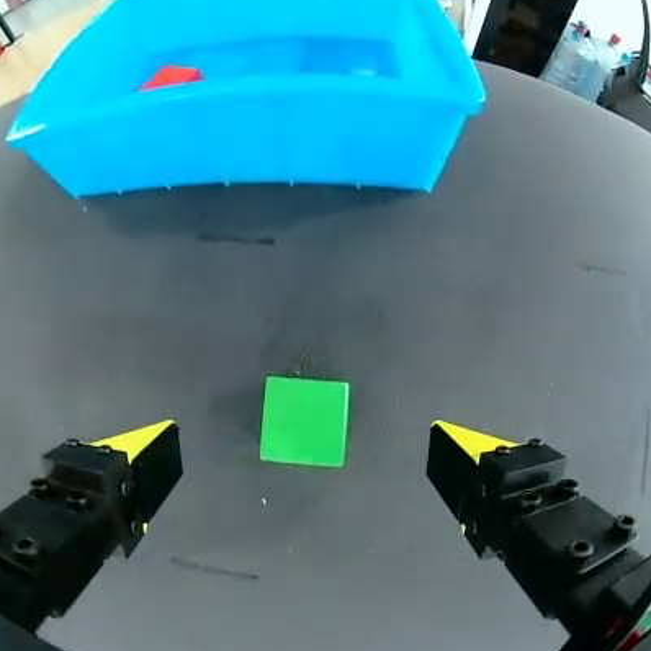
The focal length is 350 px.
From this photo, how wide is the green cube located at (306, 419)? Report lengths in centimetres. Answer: 3 centimetres.
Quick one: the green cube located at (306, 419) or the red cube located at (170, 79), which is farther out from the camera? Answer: The red cube.
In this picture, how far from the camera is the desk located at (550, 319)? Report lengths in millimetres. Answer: 146 millimetres.
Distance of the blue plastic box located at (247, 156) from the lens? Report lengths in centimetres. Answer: 15 centimetres.
